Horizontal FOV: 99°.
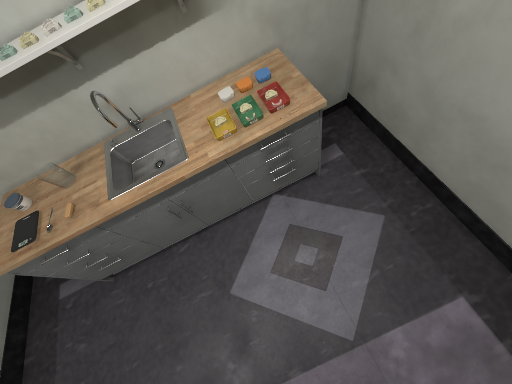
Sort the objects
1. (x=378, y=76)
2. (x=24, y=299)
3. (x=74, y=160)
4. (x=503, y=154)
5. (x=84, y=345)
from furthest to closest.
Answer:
(x=24, y=299)
(x=84, y=345)
(x=378, y=76)
(x=74, y=160)
(x=503, y=154)

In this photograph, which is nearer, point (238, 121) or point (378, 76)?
point (238, 121)

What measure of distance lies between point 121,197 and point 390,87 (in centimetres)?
197.7

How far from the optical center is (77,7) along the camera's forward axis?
956 millimetres

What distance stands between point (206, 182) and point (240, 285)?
3.015 feet

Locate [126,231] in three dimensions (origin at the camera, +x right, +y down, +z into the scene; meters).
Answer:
(-0.892, 0.272, 1.500)

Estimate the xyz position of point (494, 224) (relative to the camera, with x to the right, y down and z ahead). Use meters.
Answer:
(1.485, 0.202, 1.355)

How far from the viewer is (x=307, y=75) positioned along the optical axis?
5.838 ft

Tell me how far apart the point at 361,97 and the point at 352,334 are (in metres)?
1.916

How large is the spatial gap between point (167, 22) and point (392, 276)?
2.113 metres

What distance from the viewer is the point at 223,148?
122.8 cm

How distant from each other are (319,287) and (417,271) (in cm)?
68.1

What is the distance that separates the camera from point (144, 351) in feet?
5.712

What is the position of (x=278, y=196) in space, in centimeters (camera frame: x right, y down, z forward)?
(20.9, 4.2, 202.1)

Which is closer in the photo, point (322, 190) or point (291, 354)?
point (291, 354)

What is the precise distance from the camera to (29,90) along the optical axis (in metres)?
1.152

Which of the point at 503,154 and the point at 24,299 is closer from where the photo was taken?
the point at 503,154

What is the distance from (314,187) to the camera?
1971 millimetres

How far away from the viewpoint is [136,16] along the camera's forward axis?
1.086 meters

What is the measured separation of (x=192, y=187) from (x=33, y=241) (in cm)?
95.0

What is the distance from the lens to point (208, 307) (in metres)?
1.762

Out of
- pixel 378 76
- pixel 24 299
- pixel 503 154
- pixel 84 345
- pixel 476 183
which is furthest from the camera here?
pixel 24 299

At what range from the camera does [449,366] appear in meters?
1.289
